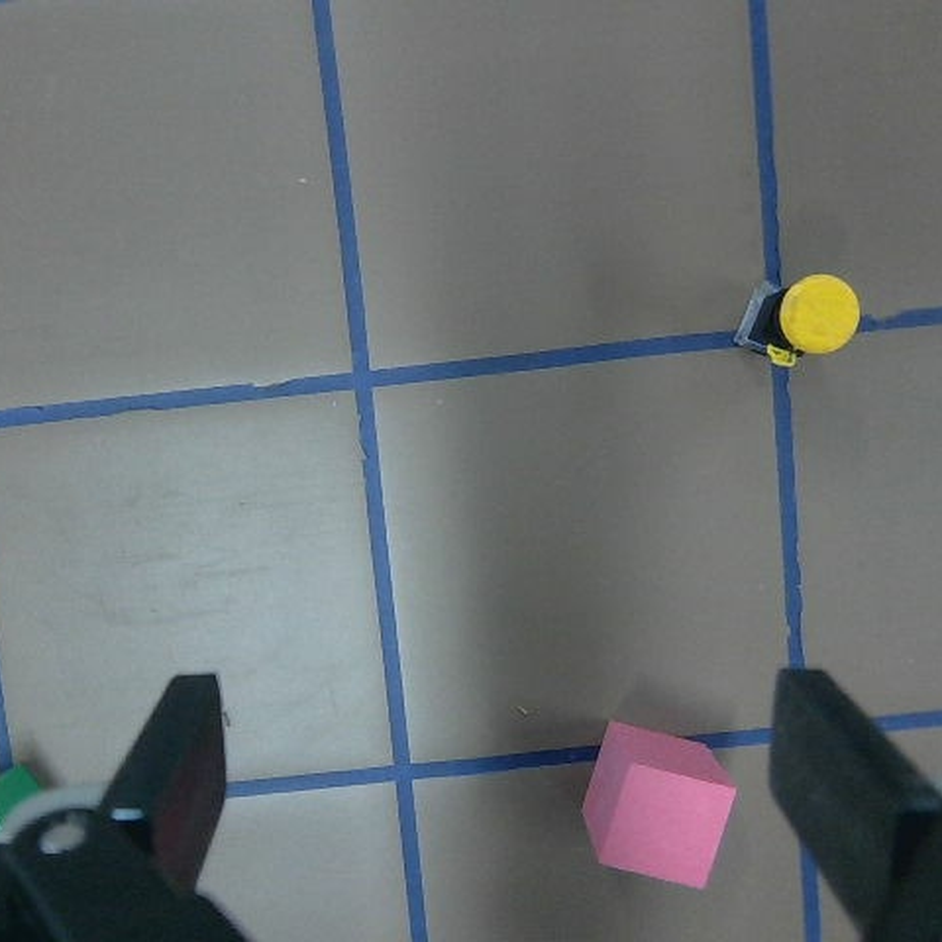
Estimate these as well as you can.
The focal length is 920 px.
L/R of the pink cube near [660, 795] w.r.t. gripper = Right
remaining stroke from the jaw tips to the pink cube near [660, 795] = 29 cm
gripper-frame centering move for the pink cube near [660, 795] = 10 cm to the right, then 20 cm down
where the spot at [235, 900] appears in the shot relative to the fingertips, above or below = Below
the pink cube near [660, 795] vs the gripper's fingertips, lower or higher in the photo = Lower
